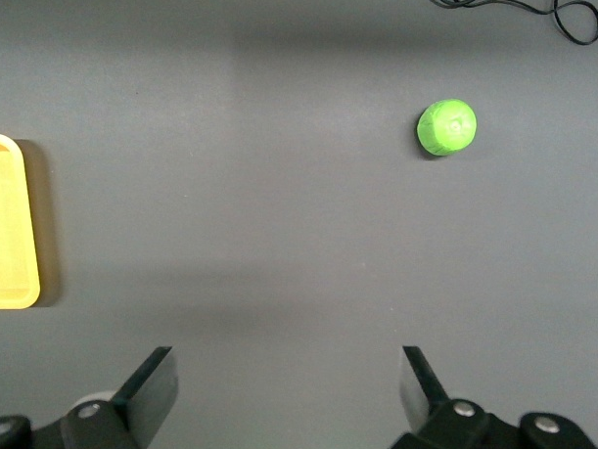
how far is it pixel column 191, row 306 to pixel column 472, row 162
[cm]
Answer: That's roughly 48.6cm.
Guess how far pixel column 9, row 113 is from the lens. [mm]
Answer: 566mm from the camera.
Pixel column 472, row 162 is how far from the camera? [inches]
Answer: I'd say 21.9in.
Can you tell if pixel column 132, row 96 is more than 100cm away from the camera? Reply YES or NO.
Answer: NO
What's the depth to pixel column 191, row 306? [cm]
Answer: Looks like 60.6cm.
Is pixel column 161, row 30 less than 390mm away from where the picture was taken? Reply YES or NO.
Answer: NO
